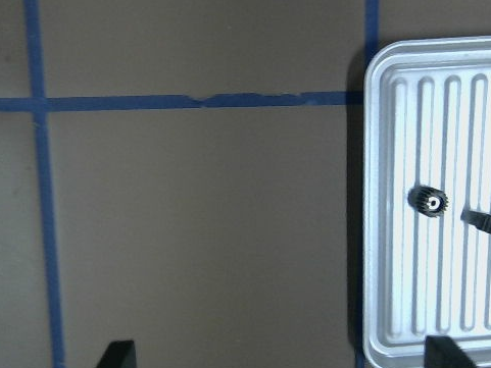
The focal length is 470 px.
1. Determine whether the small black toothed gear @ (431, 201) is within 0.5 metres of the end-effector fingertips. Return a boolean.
True
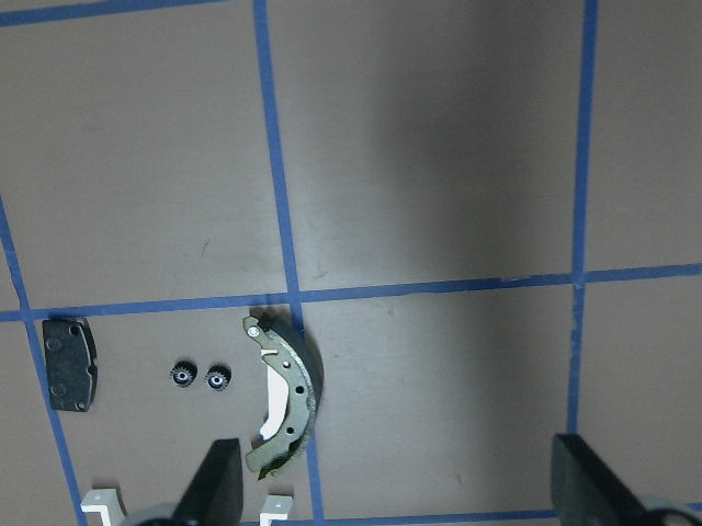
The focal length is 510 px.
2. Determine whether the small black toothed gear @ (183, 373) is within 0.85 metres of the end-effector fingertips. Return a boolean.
True
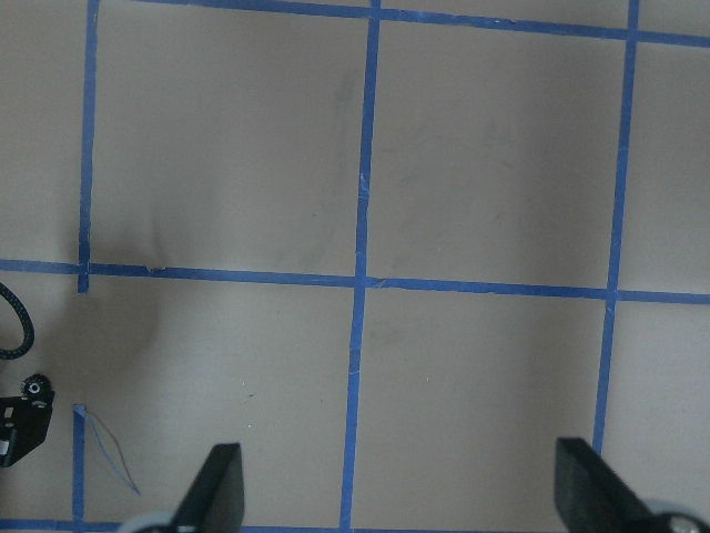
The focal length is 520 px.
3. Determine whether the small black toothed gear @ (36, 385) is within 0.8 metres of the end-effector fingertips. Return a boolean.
True
